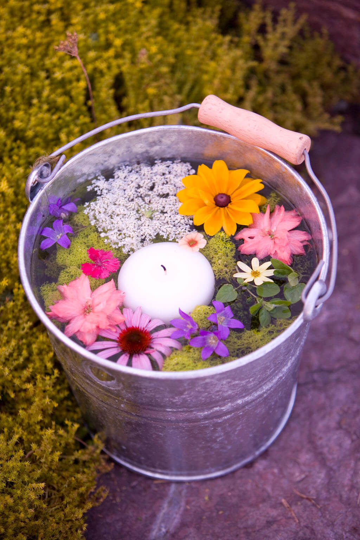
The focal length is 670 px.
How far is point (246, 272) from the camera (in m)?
0.547
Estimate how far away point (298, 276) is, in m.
0.542
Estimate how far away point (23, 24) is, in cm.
71.4
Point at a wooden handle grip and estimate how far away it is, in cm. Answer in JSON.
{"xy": [254, 129], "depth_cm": 54.0}
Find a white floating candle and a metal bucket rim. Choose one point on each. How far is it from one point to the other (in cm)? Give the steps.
White floating candle: pixel (166, 281), depth ≈ 51.4 cm
Metal bucket rim: pixel (145, 372), depth ≈ 45.6 cm
Gap across the image ≈ 6.3 cm
Depth gap = 51.4 − 45.6 = 5.8 cm
Distance = √(gap across the image² + depth gap²) = √(6.3² + 5.8²) = 8.6 cm
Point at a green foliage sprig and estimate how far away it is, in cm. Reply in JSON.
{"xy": [269, 293], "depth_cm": 53.2}
